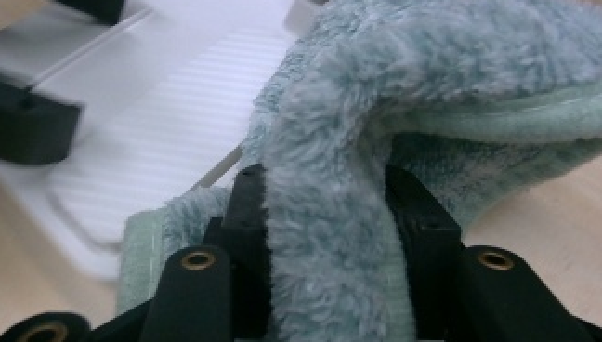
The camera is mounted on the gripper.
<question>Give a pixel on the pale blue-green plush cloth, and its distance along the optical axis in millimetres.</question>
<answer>(450, 65), 71 mm</answer>
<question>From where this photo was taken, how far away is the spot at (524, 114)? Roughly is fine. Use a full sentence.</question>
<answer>From the viewpoint of this photo, the spot at (524, 114) is 73 mm away.</answer>
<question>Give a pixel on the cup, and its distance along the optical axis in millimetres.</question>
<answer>The camera can't see the cup from here.</answer>
